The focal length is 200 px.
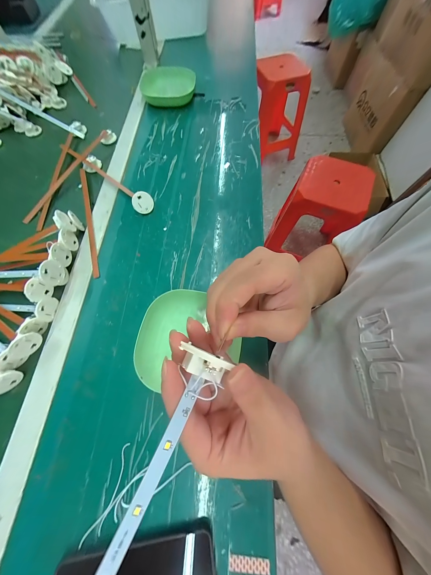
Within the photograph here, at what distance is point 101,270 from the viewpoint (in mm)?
346

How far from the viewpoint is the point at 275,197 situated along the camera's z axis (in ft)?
4.551

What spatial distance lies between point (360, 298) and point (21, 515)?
47.2 centimetres

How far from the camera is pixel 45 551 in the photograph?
0.217 m

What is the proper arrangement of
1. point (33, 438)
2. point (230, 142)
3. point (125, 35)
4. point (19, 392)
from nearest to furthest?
point (33, 438) → point (19, 392) → point (230, 142) → point (125, 35)

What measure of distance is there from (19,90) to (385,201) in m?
1.722

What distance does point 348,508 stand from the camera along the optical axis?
190mm

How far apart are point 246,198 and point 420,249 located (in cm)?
29.9

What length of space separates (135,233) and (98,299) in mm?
138

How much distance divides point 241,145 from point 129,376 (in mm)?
539

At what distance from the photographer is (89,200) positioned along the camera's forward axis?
41.2 cm

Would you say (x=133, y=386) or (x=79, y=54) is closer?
(x=133, y=386)

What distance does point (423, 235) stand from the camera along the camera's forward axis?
18.0 cm

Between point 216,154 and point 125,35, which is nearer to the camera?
point 216,154

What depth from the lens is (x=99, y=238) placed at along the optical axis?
14.39 inches

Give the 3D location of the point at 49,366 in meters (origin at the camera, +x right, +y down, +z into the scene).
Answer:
(-0.246, 0.117, 0.291)

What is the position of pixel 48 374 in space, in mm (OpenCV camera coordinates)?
(-244, 127, 287)

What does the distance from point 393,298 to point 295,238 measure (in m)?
1.163

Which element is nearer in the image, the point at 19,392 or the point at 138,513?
the point at 138,513

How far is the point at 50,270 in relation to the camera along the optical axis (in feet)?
0.969

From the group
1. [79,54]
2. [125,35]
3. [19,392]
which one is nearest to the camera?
[19,392]

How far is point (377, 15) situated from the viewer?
57.39 inches

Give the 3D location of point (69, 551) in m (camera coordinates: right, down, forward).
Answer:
(-0.158, 0.287, 0.213)
